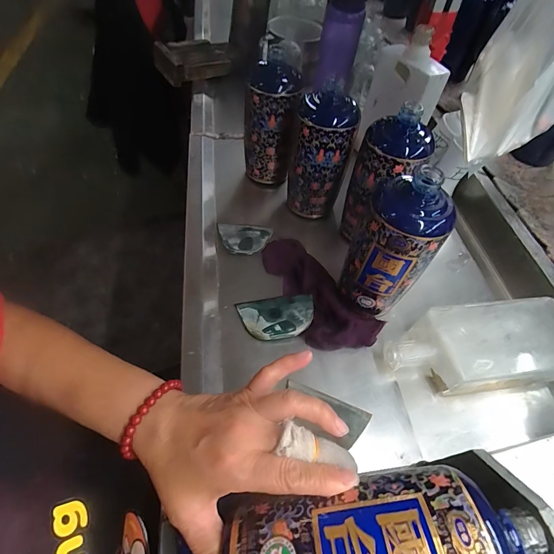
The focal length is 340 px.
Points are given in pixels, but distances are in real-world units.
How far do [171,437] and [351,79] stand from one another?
725mm

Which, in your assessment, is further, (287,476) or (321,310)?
(321,310)

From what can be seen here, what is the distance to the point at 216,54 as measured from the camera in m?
0.769

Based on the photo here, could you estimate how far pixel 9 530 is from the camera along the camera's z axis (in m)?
0.179

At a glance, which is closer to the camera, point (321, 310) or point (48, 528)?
point (48, 528)

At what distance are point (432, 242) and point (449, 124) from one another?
0.369 meters

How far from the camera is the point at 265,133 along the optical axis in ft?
1.588

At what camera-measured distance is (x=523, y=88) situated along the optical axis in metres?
0.336

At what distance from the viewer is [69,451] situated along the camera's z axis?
0.237 metres

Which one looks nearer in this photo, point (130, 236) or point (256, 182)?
point (256, 182)

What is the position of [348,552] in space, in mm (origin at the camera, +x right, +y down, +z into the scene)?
(40, 154, 187)

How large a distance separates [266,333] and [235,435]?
0.172 m

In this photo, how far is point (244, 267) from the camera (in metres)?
0.461

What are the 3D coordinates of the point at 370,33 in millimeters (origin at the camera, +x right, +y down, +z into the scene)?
(207, -537, 740)

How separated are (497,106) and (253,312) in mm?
352

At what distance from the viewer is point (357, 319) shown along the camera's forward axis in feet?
1.359

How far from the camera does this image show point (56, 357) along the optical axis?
0.278 meters

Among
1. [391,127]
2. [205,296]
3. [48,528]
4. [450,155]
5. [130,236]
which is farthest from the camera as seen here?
[130,236]

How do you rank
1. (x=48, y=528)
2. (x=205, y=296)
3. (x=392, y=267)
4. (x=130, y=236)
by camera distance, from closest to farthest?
(x=48, y=528), (x=392, y=267), (x=205, y=296), (x=130, y=236)

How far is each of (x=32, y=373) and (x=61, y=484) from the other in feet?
0.308

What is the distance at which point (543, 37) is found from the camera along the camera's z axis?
314mm

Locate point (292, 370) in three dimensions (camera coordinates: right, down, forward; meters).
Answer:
(0.012, 0.073, 0.263)

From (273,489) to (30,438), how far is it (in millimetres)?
161
